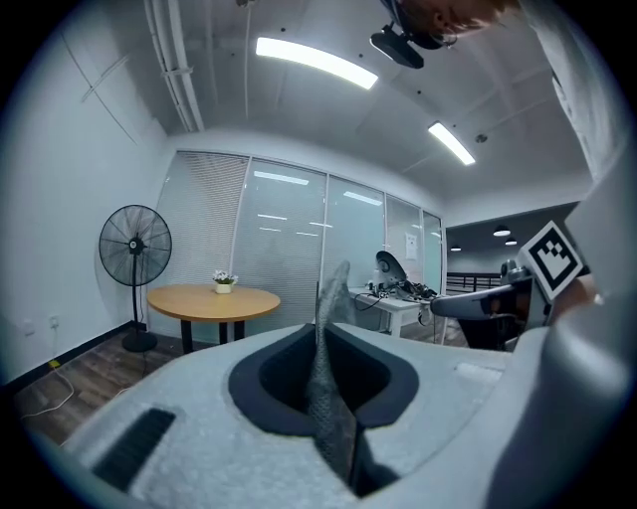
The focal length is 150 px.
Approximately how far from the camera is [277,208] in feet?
5.89

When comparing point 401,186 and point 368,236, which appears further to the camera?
point 401,186

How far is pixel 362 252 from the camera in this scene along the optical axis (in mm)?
2173

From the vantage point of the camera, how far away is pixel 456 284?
2926 millimetres

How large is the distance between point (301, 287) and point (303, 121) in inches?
102.12

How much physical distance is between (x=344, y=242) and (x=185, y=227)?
2033 mm

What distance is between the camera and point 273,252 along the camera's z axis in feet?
5.71

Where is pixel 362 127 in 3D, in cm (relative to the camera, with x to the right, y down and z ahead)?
(83.6, -230.7, 230.1)

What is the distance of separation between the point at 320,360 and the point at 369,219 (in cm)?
239.4

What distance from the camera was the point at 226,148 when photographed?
1.60 meters

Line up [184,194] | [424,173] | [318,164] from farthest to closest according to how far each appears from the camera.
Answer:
[424,173]
[318,164]
[184,194]

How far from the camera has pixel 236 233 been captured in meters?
1.60

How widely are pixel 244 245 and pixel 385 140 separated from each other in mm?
3249

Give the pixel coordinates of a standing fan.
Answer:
(134, 251)

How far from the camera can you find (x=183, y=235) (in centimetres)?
138.0

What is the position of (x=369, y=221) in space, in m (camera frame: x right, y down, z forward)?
(0.810, -0.455, 2.271)

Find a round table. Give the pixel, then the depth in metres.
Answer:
[211, 299], 0.868 metres

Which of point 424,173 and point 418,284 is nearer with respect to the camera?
point 418,284

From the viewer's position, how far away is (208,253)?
1474 millimetres

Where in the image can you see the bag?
(323, 383)
